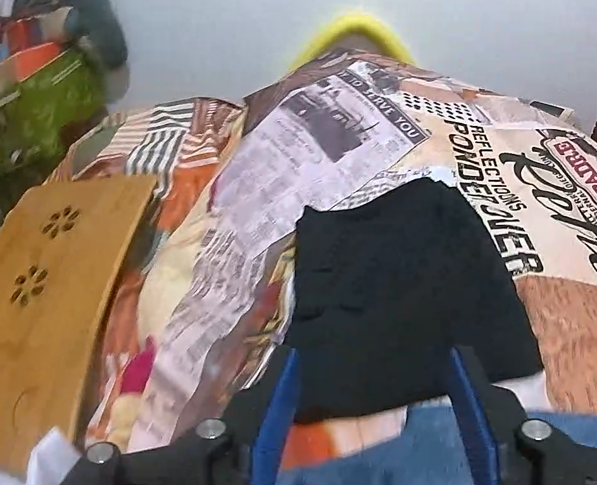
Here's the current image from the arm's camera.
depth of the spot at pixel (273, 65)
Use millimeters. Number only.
1360
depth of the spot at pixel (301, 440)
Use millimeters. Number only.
293
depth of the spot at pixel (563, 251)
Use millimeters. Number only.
362
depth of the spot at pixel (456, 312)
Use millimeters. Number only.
313
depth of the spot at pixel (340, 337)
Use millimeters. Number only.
341
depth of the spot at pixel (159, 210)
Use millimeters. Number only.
713
